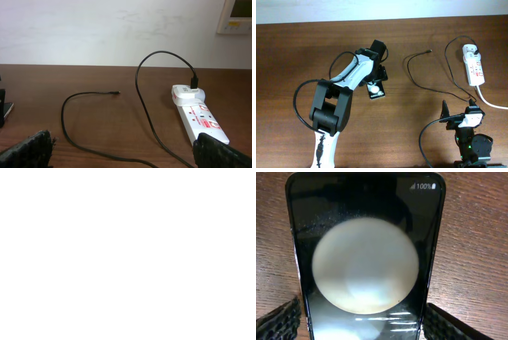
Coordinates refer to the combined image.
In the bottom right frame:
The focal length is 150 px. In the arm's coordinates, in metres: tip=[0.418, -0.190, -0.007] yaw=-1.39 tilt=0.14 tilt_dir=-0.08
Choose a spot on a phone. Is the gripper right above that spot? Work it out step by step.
Phone: at (363, 260)
Spot straight below the gripper: (362, 310)
Gap right in the image: about 0.000 m
Gap up in the image: about 0.035 m
Image right, in the arm's axes = (cos(yaw), sin(yaw)) = (cos(-1.39), sin(-1.39)) = (0.180, -0.984)
Image up, in the arm's axes = (-sin(yaw), cos(yaw)) = (0.984, 0.180)
Move = gap right * image right + gap up * image up = 0.000 * (0.180, -0.984) + 0.035 * (0.984, 0.180) = (0.034, 0.006) m
Target = tip + move = (0.418, -0.190) + (0.034, 0.006) = (0.452, -0.184) m
Length of the move = sqrt(0.034^2 + 0.006^2) = 0.035 m
Lined up (within 0.02 m)? 0.035 >= 0.02, so no
